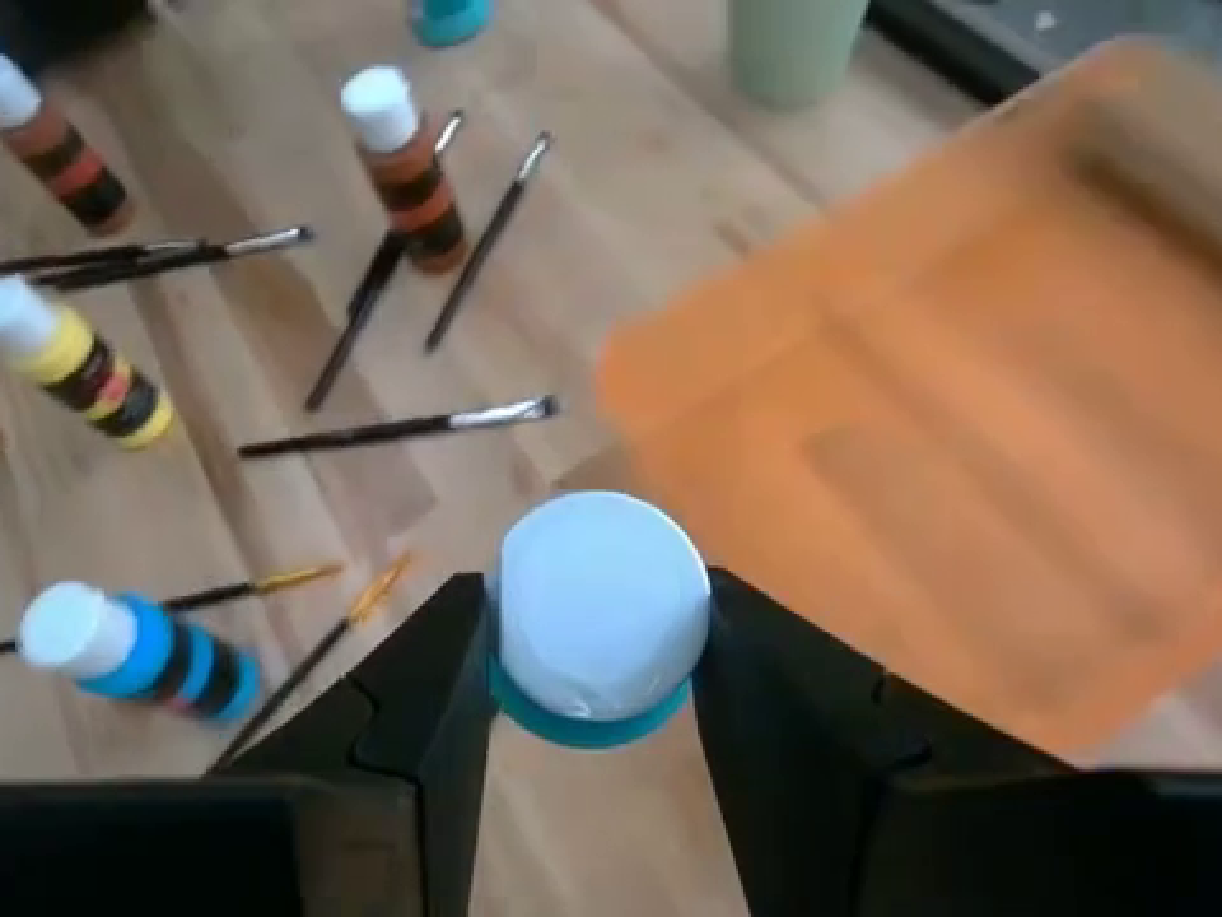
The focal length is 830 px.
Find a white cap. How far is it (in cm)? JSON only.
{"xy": [604, 607], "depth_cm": 9.3}
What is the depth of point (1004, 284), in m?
0.35
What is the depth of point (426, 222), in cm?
38.4
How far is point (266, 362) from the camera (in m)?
0.41
